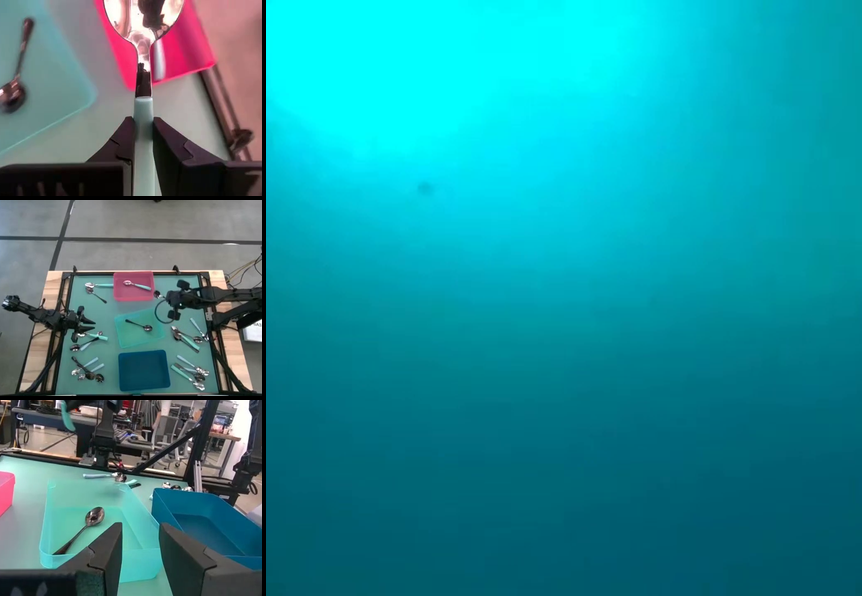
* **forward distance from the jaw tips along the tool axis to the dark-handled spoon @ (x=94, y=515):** 27 cm
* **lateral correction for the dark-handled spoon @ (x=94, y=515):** Left
